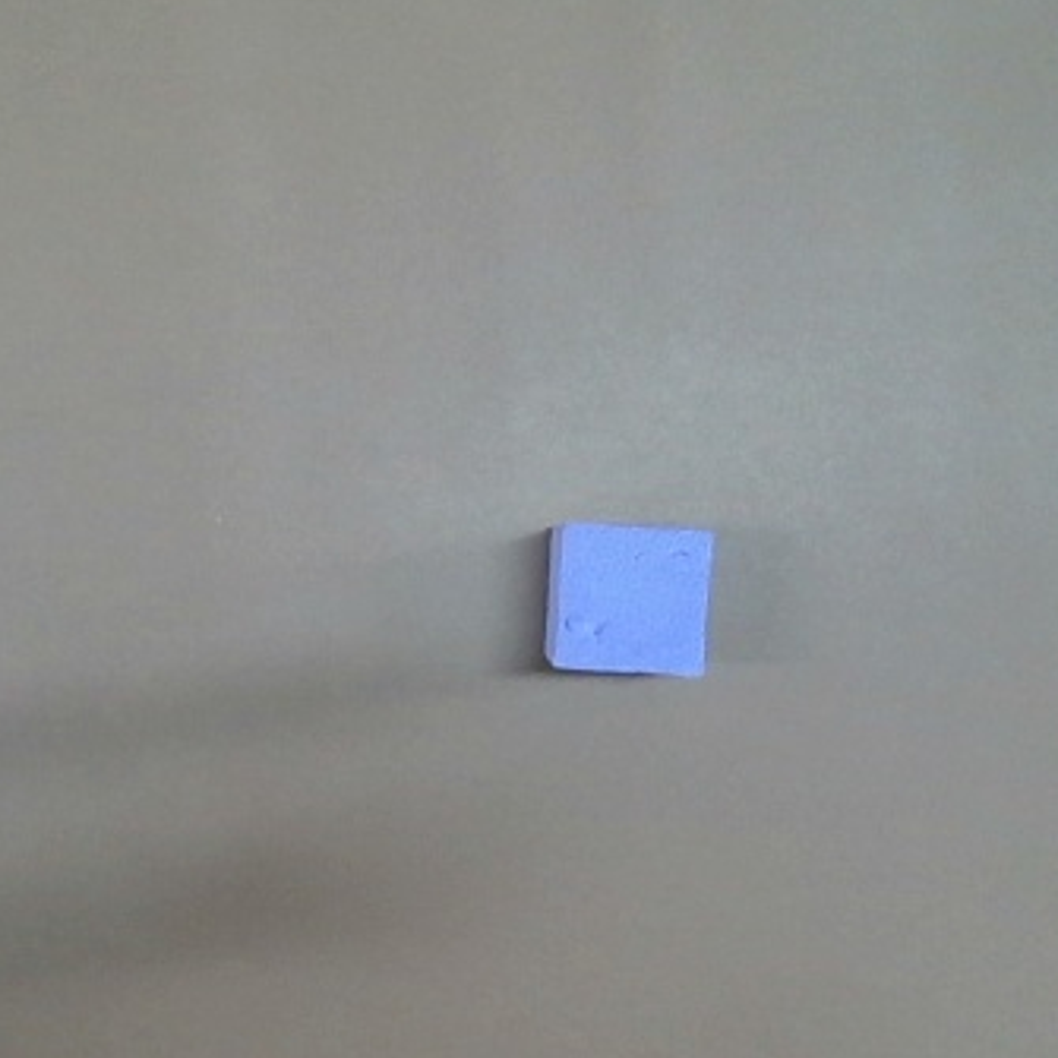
Tell me how wide the purple block seen at 626,585 is.
Answer: 62 mm
Estimate the distance between the camera and the purple block seen at 626,585.
Answer: 489 mm
